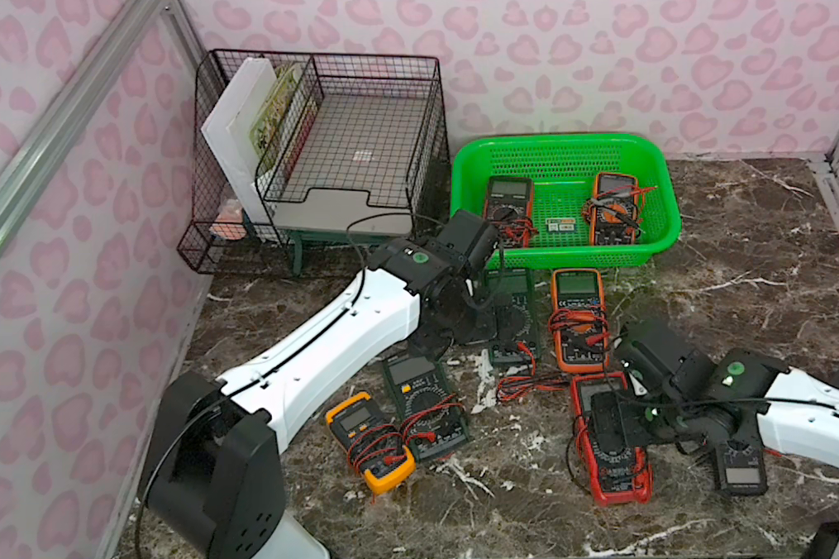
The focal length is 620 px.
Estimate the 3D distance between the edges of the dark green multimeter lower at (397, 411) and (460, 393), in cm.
9.2
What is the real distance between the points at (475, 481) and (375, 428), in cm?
15.6
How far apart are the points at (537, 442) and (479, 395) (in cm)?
10.9
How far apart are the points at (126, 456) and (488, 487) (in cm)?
54.1
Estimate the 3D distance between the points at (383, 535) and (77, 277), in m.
0.522
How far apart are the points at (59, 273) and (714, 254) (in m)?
0.981
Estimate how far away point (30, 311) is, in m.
0.743
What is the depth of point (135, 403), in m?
0.934
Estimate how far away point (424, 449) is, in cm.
84.0
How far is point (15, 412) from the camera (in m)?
0.713
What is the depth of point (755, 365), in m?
0.587
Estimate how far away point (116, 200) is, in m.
0.892
